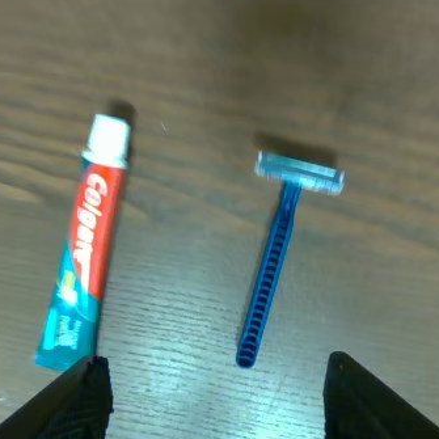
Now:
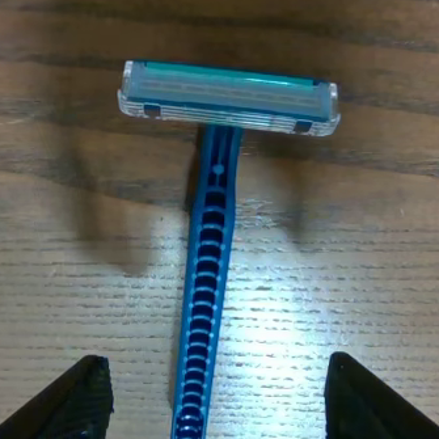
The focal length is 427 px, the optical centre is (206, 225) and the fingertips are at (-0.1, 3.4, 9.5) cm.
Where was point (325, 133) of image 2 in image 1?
[336, 194]
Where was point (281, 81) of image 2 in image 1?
[323, 168]
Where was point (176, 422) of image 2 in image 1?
[239, 351]
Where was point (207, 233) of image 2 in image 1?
[277, 237]
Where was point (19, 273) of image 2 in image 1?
[177, 247]
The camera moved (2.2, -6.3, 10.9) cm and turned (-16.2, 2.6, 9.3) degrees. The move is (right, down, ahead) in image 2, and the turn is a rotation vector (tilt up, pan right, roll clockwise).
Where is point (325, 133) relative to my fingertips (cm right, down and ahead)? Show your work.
Same point in image 1: (336, 194)
Lens distortion: small
With the camera's turn undone = (336, 194) rotated by (16.2, -2.6, -9.3) degrees = (306, 47)
Disparity in y = 47 − 133 = -86 px
Pixels from centre = 47 − 225 = -178 px
Depth = (focal length × move down − pixels from centre × move ahead) / disparity = (427 × (-6.3) − (-178) × 10.9) / (-86) = (-2690.1 − (-1940.2)) / (-86) = -749.9 / (-86) = 8.7 cm
Right of the camera = (x − centre x) × depth / focal length = (325 − 206) × 8.7 / 427 = 2.4 cm
Down from the camera = (y − centre y) × depth / focal length = (133 − 225) × 8.7 / 427 = -1.9 cm
From the fingertips = (right, down, depth) − fingertips = (2.4, -1.9, 8.7) − (-0.1, 3.4, 9.5) = (2.5, -5.3, -0.8) cm
Would closing now pinch that exact spot? no
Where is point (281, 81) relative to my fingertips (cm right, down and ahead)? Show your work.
Same point in image 1: (323, 168)
Lens distortion: small
With the camera's turn undone = (323, 168) rotated by (16.2, -2.6, -9.3) degrees = (290, 20)
Disparity in y = 20 − 81 = -61 px
Pixels from centre = 20 − 225 = -205 px
Depth = (focal length × move down − pixels from centre × move ahead) / disparity = (427 × (-6.3) − (-205) × 10.9) / (-61) = (-2690.1 − (-2234.5)) / (-61) = -455.6 / (-61) = 7.5 cm
Right of the camera = (x − centre x) × depth / focal length = (281 − 206) × 7.5 / 427 = 1.3 cm
Down from the camera = (y − centre y) × depth / focal length = (81 − 225) × 7.5 / 427 = -2.5 cm
From the fingertips = (right, down, depth) − fingertips = (1.3, -2.5, 7.5) − (-0.1, 3.4, 9.5) = (1.4, -5.9, -2.0) cm
Would closing now pinch that exact spot? no
